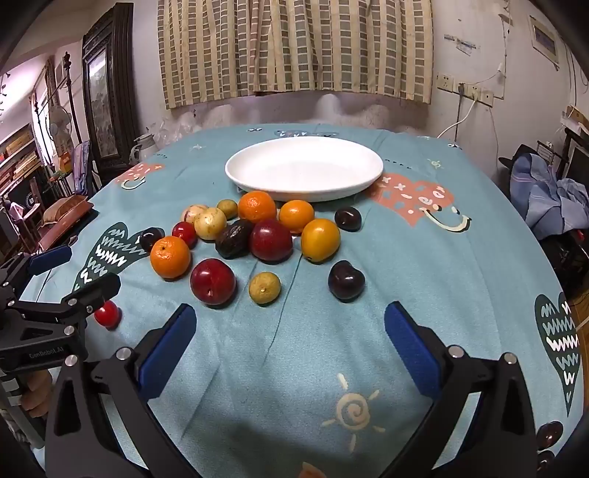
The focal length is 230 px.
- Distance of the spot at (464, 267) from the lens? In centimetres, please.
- 18.4 centimetres
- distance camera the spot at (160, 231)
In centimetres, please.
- 26.1 centimetres
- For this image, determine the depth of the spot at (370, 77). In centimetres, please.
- 78.1 centimetres
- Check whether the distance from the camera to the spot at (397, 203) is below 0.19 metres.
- no
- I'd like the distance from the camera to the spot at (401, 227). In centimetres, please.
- 24.3 centimetres
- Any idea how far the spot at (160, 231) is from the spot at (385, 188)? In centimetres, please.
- 32.1 centimetres
